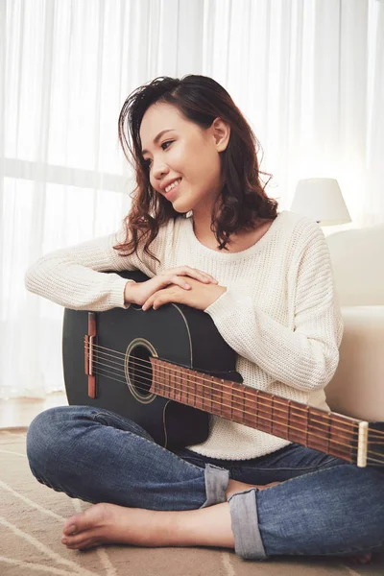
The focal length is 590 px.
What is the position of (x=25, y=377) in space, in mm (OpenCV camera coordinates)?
(-774, 417, 2740)

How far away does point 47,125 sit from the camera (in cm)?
274

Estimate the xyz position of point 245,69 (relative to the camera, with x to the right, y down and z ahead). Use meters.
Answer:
(0.30, -1.23, 3.32)

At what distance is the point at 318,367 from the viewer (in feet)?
3.54

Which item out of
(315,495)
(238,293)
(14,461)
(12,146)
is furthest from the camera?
(12,146)

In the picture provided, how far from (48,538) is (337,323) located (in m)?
0.69

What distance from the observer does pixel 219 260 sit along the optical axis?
1.31 metres

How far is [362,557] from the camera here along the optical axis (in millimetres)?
989

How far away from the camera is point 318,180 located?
3172mm

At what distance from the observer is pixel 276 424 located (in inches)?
35.1

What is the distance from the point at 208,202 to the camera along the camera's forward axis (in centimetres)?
138

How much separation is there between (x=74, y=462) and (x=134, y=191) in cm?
72

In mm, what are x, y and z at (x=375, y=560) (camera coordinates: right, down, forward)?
(318, 471, 1021)

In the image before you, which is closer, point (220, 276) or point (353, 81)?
point (220, 276)

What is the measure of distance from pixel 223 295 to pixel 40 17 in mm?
2149

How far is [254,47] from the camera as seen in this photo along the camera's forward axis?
338cm

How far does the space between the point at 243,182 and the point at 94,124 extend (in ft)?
5.68

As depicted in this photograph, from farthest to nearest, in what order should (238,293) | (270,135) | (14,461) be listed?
1. (270,135)
2. (14,461)
3. (238,293)

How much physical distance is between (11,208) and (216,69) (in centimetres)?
139

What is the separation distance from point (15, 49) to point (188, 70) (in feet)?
2.99

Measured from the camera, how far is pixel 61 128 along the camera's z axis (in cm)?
280

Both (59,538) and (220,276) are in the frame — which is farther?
(220,276)
